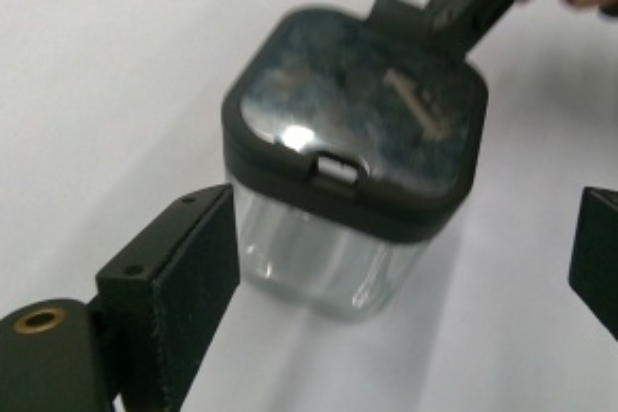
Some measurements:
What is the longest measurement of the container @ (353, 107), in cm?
10.8 centimeters or so.
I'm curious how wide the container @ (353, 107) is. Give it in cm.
6.8 centimeters, roughly.
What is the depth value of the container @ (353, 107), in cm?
13.8 centimeters, roughly.
